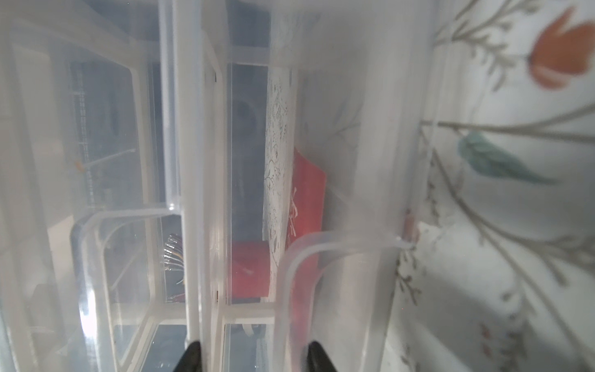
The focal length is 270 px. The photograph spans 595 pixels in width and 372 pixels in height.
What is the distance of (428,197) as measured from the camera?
0.277 ft

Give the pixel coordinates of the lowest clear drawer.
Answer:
(344, 214)

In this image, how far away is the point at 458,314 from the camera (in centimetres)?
7.2

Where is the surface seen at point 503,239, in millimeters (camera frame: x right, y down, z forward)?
(42, 10, 63)

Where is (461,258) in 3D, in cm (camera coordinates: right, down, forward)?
(3.9, 1.7, 7.2)

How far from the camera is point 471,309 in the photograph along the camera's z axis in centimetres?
6.9

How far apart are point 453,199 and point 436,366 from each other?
4.2 cm

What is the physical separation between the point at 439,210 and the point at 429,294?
2.3 cm

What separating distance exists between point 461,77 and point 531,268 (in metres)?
0.042

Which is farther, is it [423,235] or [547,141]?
[423,235]

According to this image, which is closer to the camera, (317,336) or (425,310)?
(425,310)

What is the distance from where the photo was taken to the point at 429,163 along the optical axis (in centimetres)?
8.4

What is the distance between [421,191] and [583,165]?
3.8 cm

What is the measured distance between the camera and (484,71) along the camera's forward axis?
0.068 metres

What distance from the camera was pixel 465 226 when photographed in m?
0.072

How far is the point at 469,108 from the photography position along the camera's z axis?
72 mm

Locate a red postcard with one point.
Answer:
[309, 197]

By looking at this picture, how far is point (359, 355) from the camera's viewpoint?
0.117 metres

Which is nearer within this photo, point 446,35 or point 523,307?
point 523,307
